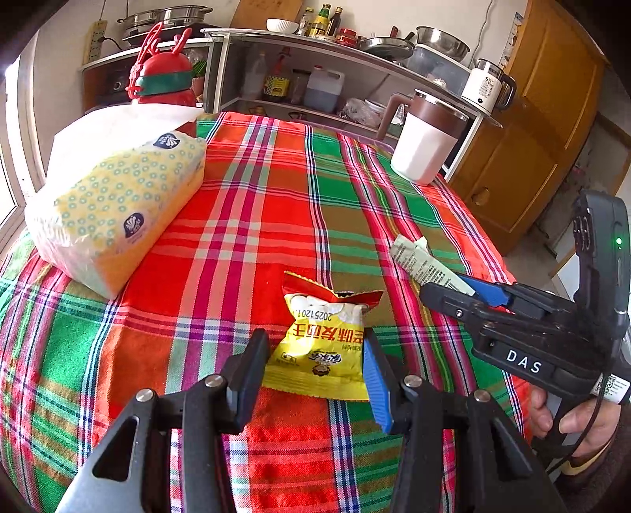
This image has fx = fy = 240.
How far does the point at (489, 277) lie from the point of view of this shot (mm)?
223 millimetres
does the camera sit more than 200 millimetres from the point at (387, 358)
nope
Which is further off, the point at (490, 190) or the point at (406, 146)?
the point at (490, 190)
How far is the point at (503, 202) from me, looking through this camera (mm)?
1051 millimetres
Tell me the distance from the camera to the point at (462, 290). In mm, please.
164 millimetres
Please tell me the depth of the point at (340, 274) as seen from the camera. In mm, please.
169 millimetres
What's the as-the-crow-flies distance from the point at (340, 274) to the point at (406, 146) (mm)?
251 millimetres
